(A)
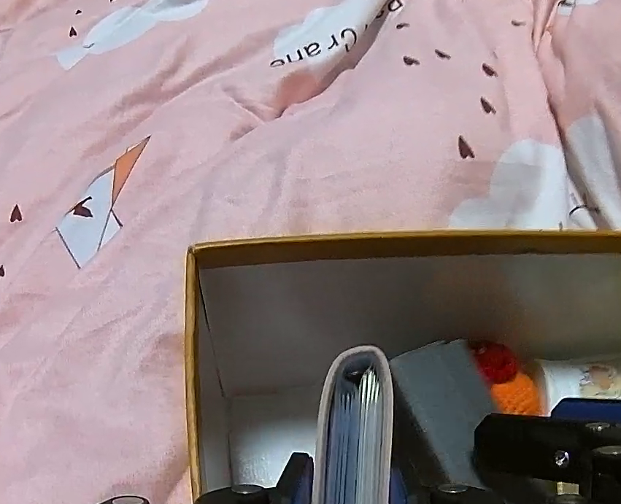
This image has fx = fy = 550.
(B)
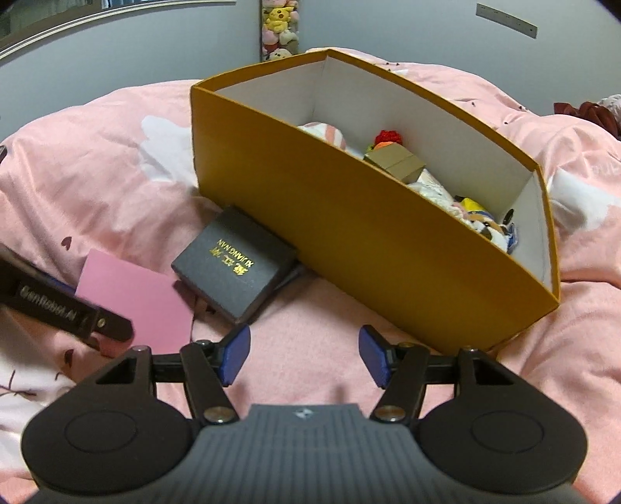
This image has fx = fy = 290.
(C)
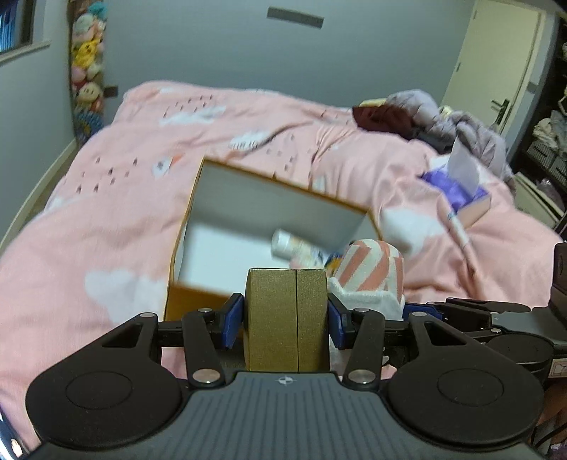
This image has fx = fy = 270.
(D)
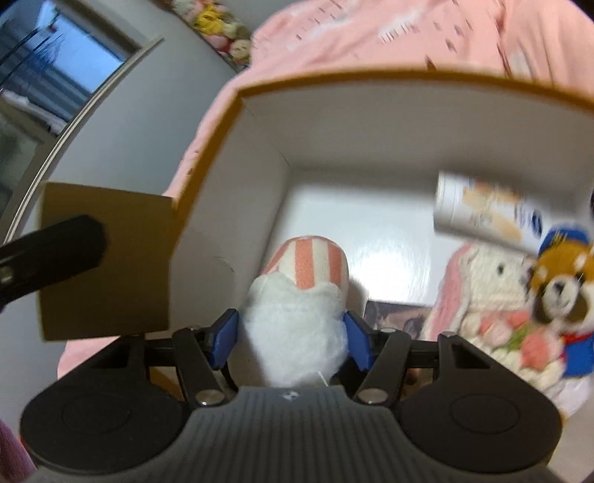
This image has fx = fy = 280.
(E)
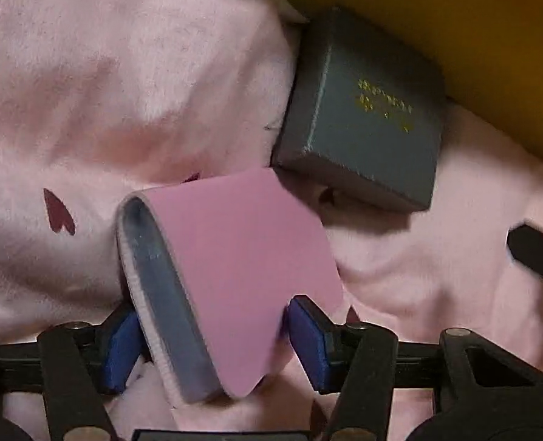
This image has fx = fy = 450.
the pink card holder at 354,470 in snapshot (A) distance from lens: 10.7cm
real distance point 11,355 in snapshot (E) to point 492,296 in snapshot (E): 23.6cm
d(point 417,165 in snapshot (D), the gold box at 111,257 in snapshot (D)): 22.3cm
